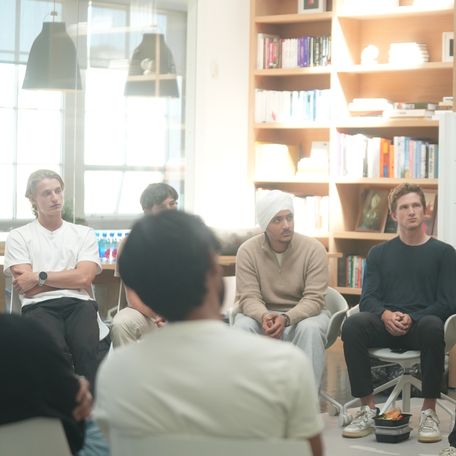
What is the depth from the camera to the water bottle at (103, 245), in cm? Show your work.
Opposite edges: (102, 231), (105, 263)
Actual size parallel to the image plane: about 21.2 cm
Size in the image = sqrt((105 - 102)^2 + (263 - 231)^2) = 32 px
Focal length: about 1480 px
Depth = focal length * actual size / size in the image = 1480 * 21.2 / 32 = 980.5 cm
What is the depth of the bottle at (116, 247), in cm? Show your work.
Opposite edges: (119, 232), (111, 262)
Actual size parallel to the image plane: about 21.2 cm
Size in the image = sqrt((119 - 111)^2 + (262 - 232)^2) = 31 px
Depth = focal length * actual size / size in the image = 1480 * 21.2 / 31 = 1012.1 cm
